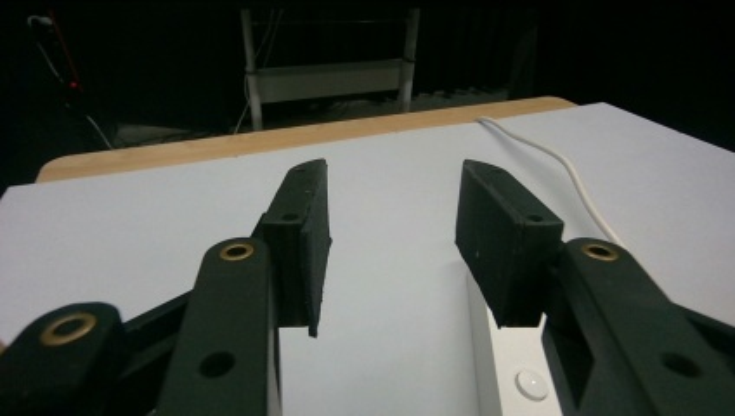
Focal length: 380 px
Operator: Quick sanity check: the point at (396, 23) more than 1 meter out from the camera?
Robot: yep
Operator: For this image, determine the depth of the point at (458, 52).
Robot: ~2.40 meters
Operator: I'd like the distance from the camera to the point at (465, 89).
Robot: ~2.57 meters
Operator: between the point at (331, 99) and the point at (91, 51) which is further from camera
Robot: the point at (331, 99)
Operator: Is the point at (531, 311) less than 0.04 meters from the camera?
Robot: nope
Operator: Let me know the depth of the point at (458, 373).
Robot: ~0.22 meters
